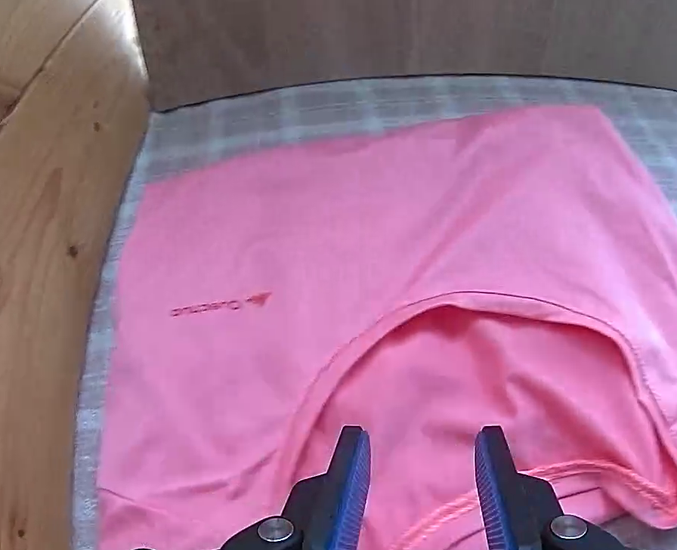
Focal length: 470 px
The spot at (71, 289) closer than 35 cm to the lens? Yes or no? Yes
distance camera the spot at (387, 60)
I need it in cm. 33.7 cm
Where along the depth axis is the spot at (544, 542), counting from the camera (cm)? 6.7 cm
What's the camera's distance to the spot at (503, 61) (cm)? 33.7 cm
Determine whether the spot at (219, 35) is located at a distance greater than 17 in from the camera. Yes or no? No
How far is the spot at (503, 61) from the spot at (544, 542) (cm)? 36.5 cm
